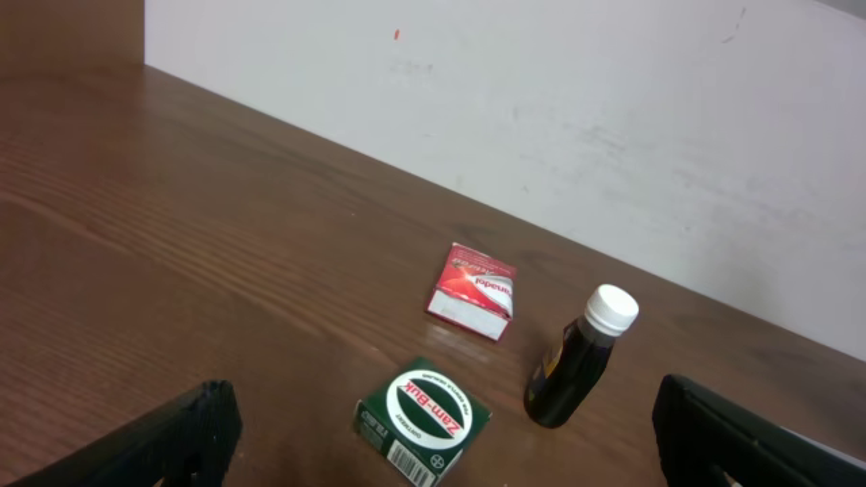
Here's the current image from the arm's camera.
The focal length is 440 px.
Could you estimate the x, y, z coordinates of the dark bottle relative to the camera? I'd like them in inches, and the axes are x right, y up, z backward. (3.5, -3.4, -11.7)
